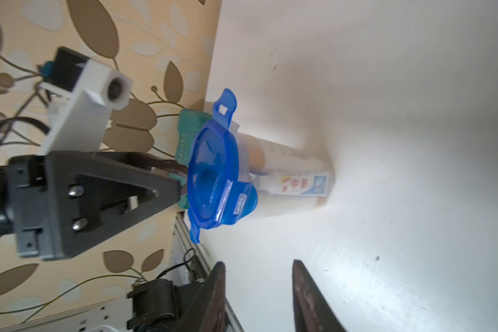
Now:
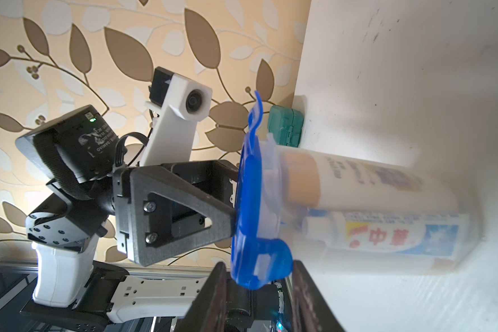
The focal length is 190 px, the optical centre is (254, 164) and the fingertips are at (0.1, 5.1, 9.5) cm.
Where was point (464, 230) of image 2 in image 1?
[328, 178]
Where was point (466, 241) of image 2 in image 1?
[329, 184]
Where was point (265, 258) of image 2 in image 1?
[243, 197]
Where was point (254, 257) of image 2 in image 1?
[236, 196]
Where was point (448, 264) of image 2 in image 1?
[323, 200]
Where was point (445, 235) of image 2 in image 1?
[321, 181]
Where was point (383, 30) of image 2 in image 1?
[279, 64]
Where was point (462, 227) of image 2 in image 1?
[327, 177]
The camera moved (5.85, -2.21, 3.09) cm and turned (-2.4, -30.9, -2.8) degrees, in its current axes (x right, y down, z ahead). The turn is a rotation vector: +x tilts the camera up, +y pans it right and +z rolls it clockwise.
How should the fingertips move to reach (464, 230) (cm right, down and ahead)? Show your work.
Match in image 1: (328, 178)
Lens distortion: small
With the camera's turn undone = (328, 178) rotated by (2.4, 30.9, 2.8) degrees = (497, 184)
Shift in y = 184 - 230 = -46 px
Pixels from centre = 184 - 164 = 20 px
Depth = (focal length · move down - pixels from centre · move ahead) / shift = (190 · (-2.21) - 20 · 3.09) / (-46) = (-419.9 - 61.8) / (-46) = -481.7 / (-46) = 10.5 cm
Right of the camera ≈ 11.6 cm
Down from the camera ≈ 3.4 cm
Offset = (right, down, depth) - fingertips = (11.6, 3.4, 10.5) - (0.1, 5.1, 9.5) = (11.5, -1.7, 1.0) cm
Is that point where the fingertips would close? no
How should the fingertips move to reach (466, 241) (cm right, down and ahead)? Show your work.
Match in image 1: (329, 184)
Lens distortion: small
With the camera's turn undone = (329, 184) rotated by (2.4, 30.9, 2.8) degrees = (498, 193)
Shift in y = 193 - 241 = -48 px
Pixels from centre = 193 - 164 = 29 px
Depth = (focal length · move down - pixels from centre · move ahead) / shift = (190 · (-2.21) - 29 · 3.09) / (-48) = (-419.9 - 89.61) / (-48) = -509.51 / (-48) = 10.6 cm
Right of the camera ≈ 11.8 cm
Down from the camera ≈ 4.0 cm
Offset = (right, down, depth) - fingertips = (11.8, 4.0, 10.6) - (0.1, 5.1, 9.5) = (11.7, -1.1, 1.1) cm
Is that point where the fingertips would close? no
